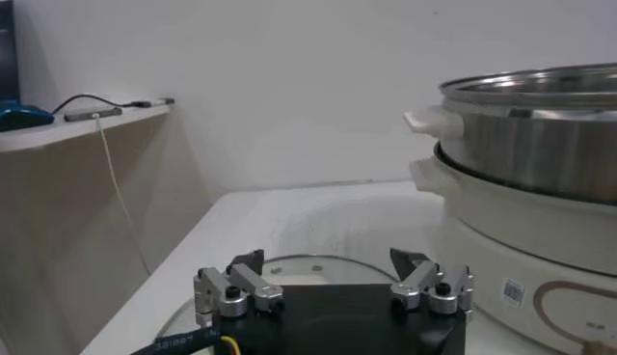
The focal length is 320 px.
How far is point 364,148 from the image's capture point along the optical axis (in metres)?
0.677

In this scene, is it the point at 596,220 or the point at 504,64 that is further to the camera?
the point at 504,64

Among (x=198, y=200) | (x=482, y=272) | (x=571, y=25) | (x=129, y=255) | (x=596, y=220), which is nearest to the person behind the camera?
(x=596, y=220)

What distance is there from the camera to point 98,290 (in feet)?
2.927

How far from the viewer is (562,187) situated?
0.221 meters

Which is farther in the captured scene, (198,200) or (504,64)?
(198,200)

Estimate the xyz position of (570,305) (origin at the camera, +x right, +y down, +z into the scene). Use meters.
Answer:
(0.200, 0.096, 0.242)

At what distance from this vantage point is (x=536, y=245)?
25.3cm

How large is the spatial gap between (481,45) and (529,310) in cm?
50.0

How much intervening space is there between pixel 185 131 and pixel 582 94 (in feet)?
2.238

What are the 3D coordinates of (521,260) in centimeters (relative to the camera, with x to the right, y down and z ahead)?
(17.7, 6.8, 26.5)

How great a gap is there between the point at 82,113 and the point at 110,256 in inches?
19.13

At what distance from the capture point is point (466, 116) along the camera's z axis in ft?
0.912

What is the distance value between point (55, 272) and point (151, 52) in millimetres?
692

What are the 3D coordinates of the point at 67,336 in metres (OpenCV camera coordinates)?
(-0.755, 0.480, 0.968)

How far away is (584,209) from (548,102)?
7.8cm

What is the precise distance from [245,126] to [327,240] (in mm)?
334

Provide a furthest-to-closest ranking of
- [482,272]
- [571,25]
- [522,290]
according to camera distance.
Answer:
[571,25] > [482,272] > [522,290]

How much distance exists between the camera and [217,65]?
65.1 centimetres

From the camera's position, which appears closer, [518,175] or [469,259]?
[518,175]

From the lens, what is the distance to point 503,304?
0.938 ft

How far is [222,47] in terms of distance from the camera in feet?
2.096

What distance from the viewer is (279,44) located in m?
0.625
